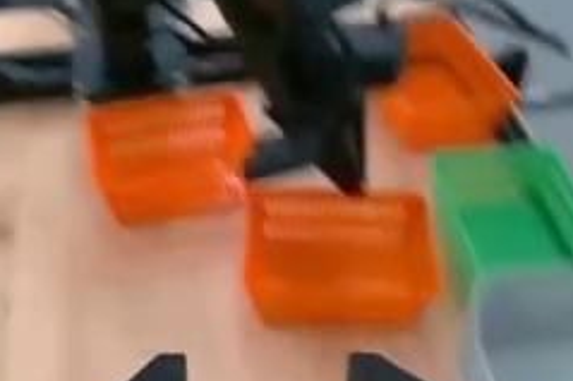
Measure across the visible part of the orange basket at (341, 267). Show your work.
True size ≈ 15.2 cm
Opposite edges: (248, 255), (435, 259)
Size in the image = √((435 − 248)² + (259 − 255)²) = 187 px
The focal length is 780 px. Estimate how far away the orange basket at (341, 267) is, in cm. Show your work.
Depth = focal length × true size / size in the image = 780 × 15.2 / 187 = 63.4 cm
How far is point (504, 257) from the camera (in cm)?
68.6
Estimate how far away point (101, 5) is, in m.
0.76
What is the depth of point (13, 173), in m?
0.79
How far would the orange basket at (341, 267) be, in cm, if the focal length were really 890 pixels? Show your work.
Depth = focal length × true size / size in the image = 890 × 15.2 / 187 = 72.3 cm
